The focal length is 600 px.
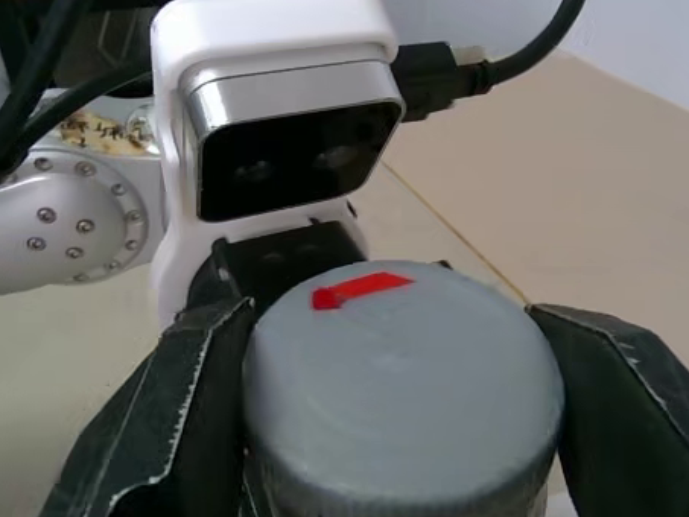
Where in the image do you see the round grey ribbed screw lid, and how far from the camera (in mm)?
[399, 394], 82 mm

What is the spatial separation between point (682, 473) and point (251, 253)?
10.6 cm

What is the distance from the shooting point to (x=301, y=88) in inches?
4.43

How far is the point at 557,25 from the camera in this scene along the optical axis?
0.491 feet

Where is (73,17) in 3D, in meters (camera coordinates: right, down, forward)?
(-0.053, -0.047, 0.117)

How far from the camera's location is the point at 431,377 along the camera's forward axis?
0.08 metres

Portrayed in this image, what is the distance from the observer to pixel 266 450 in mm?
79

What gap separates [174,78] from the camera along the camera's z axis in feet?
0.37

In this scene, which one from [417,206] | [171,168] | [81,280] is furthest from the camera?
[417,206]

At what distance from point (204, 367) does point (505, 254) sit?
40.1 centimetres

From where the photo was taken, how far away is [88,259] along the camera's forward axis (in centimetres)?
21.0

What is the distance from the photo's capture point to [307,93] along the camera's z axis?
11.3cm

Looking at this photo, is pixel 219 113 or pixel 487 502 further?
pixel 219 113

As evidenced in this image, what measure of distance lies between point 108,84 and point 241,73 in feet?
0.18

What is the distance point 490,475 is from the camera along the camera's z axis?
7.3 cm

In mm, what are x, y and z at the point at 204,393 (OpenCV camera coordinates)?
(-16, 15, 68)

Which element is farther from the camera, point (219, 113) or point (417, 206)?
point (417, 206)
